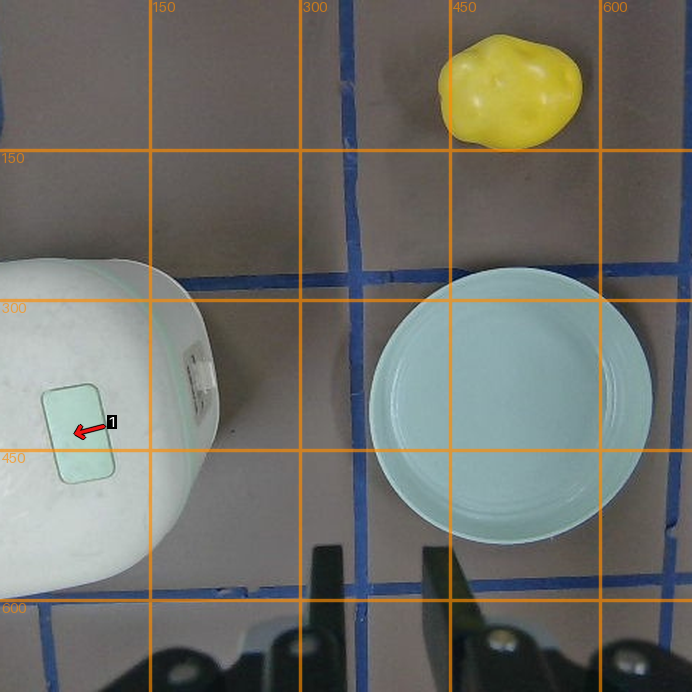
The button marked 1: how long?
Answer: 4 centimetres
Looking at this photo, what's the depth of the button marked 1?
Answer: 31 centimetres
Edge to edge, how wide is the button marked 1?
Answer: 3 centimetres
